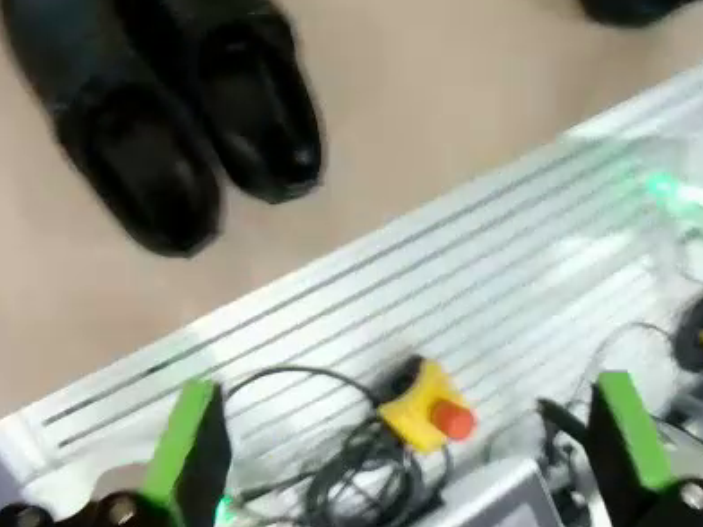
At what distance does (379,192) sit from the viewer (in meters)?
0.50

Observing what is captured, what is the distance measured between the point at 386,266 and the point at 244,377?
186 mm

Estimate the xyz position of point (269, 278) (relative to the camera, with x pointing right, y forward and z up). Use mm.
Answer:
(-62, 490, -12)

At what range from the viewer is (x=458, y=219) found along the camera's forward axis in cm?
68.7

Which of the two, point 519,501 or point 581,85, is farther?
point 519,501

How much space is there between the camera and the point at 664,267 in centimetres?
80.3

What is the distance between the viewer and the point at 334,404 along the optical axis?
2.313 ft

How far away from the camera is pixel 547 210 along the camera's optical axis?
2.372 ft

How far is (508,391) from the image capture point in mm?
784

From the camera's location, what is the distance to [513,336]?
29.88 inches

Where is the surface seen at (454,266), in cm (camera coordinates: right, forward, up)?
(11.2, 70.3, -0.3)

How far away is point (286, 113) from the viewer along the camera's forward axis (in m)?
0.38

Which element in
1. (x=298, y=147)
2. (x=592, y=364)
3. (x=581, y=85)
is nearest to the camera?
(x=298, y=147)

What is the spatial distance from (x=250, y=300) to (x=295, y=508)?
252 mm

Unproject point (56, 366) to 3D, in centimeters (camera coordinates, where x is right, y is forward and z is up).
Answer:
(-22.2, 45.3, -8.0)

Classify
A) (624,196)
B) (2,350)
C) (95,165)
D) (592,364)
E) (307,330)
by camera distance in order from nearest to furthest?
(95,165), (2,350), (307,330), (624,196), (592,364)

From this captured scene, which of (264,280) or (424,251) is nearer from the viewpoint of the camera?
(264,280)

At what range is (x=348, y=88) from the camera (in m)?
0.47

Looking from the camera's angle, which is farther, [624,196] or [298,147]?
[624,196]

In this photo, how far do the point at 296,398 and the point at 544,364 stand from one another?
1.043ft

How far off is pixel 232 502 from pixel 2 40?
50.4 centimetres

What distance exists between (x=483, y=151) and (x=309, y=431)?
36.7cm
